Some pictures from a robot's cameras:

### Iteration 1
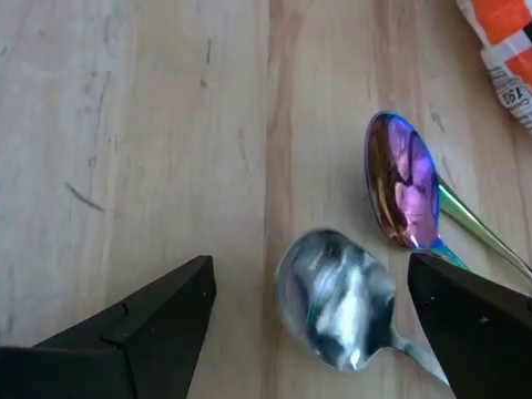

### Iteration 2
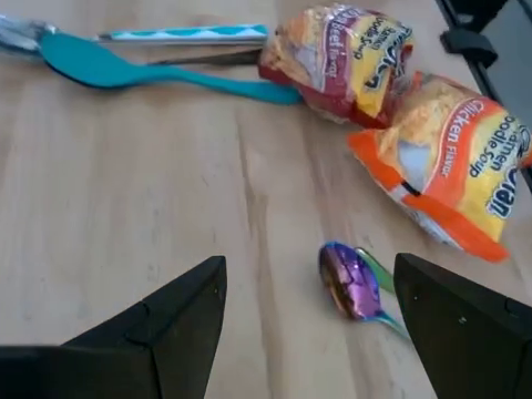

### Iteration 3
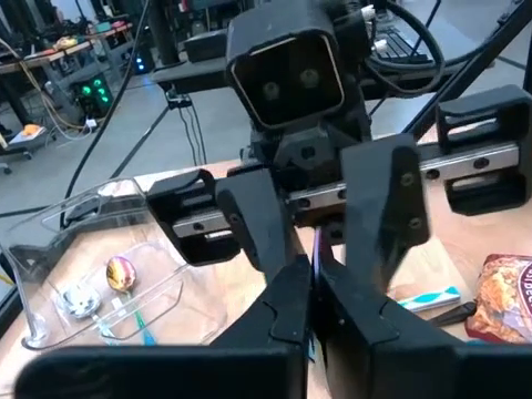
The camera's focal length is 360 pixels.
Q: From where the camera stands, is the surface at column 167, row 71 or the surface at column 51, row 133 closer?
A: The surface at column 167, row 71 is closer.
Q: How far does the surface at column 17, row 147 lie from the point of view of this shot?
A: 374.2 centimetres or so.
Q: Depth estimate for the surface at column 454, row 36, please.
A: Around 91.1 centimetres.
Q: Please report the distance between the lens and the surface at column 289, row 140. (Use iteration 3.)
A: The surface at column 289, row 140 sits about 17.8 centimetres away.
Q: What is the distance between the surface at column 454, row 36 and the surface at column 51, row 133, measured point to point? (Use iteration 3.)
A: Roughly 429.5 centimetres.
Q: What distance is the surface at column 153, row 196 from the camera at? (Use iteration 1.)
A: I'd estimate 10.3 centimetres.
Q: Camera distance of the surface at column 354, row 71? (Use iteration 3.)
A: 18.0 centimetres, roughly.
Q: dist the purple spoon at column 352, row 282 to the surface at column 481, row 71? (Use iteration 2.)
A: Roughly 26.6 centimetres in a straight line.
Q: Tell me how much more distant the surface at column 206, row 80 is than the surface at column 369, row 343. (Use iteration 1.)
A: Roughly 2.0 centimetres farther from the camera.
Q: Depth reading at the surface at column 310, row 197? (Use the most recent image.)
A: Depth: 17.9 centimetres.
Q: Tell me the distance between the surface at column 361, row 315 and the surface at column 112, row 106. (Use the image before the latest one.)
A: It comes to 20.3 centimetres.
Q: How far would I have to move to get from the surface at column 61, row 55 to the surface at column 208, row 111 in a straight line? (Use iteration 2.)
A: Looks like 9.6 centimetres.
